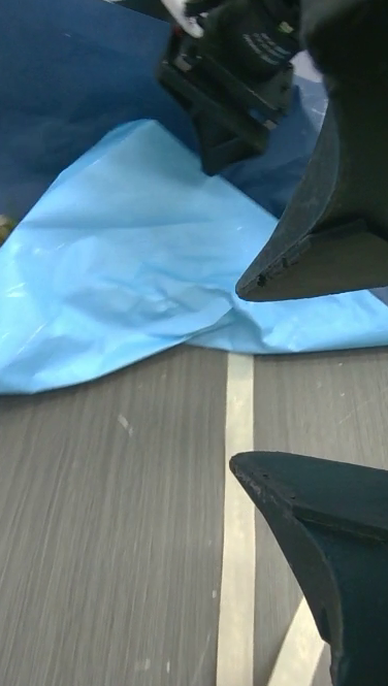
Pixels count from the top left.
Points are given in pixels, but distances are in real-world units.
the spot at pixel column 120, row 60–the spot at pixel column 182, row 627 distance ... 0.422 metres
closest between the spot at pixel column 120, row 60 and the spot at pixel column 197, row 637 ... the spot at pixel column 197, row 637
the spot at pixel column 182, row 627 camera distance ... 0.301 metres
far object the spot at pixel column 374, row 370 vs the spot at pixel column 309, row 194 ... the spot at pixel column 374, row 370
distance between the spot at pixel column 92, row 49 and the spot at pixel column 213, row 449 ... 0.327 metres
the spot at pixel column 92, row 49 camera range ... 0.345 metres
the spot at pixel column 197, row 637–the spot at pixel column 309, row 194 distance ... 0.317 metres
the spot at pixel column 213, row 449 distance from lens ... 0.382 metres
